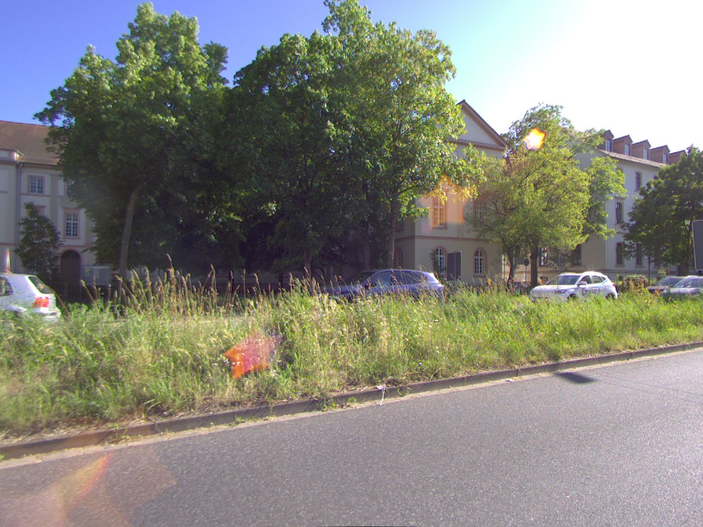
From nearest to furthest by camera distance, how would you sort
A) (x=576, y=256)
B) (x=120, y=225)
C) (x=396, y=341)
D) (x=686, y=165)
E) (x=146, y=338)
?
(x=146, y=338)
(x=396, y=341)
(x=120, y=225)
(x=686, y=165)
(x=576, y=256)

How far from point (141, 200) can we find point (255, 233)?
1906 cm

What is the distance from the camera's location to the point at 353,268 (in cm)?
4642

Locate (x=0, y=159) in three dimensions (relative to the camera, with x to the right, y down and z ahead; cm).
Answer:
(-3474, -994, 4459)

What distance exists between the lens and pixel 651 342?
26.5 ft

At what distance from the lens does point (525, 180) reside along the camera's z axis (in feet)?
109

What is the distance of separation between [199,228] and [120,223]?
13.5ft

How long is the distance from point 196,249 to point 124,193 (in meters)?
4.79

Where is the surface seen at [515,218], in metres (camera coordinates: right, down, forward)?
(11.53, -3.01, 29.93)

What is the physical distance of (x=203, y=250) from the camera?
88.3 feet

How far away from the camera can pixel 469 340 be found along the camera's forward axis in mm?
6529

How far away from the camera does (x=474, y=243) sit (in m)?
36.5

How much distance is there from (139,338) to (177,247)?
23127 millimetres

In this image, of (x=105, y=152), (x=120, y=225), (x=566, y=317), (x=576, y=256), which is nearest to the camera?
(x=566, y=317)

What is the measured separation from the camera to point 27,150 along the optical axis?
47.1m

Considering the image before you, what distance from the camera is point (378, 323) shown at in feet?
21.6

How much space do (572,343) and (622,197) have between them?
46.7 meters

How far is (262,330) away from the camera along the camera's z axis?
5.13m

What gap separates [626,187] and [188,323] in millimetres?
52191

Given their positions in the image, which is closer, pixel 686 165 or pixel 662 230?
pixel 662 230

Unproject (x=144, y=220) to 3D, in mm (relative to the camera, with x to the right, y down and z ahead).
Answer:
(-10769, -2170, 23111)

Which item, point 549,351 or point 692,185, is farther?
point 692,185
